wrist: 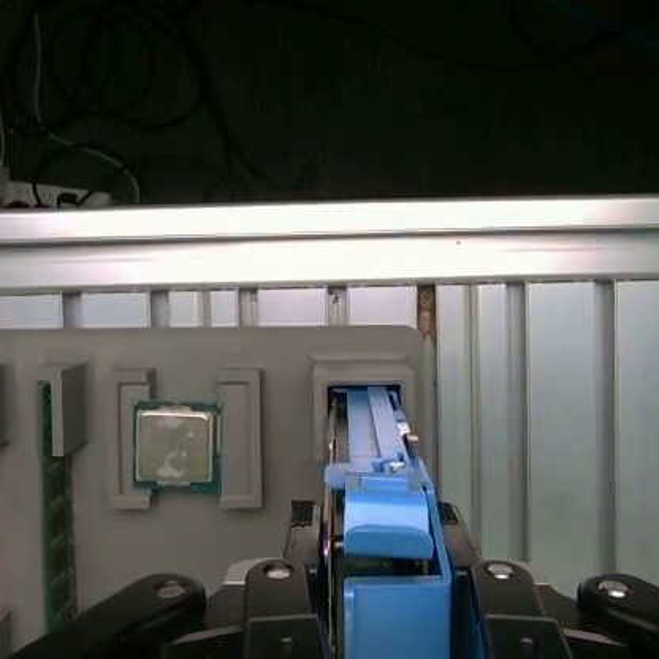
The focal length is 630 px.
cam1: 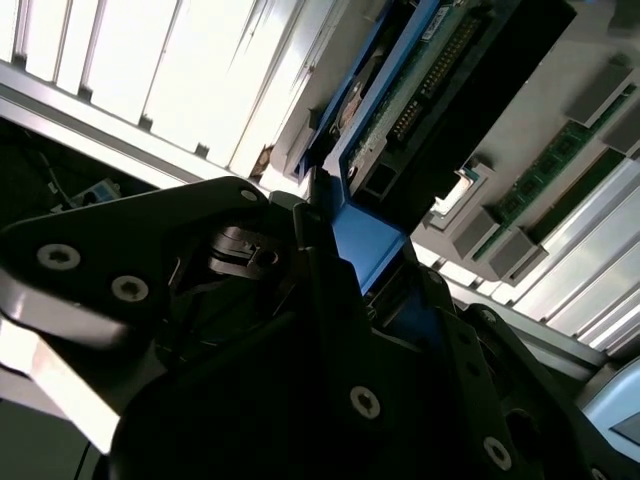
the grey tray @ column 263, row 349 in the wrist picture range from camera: 27.4 centimetres
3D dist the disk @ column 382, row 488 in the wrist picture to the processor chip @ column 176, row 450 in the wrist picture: 15.7 centimetres
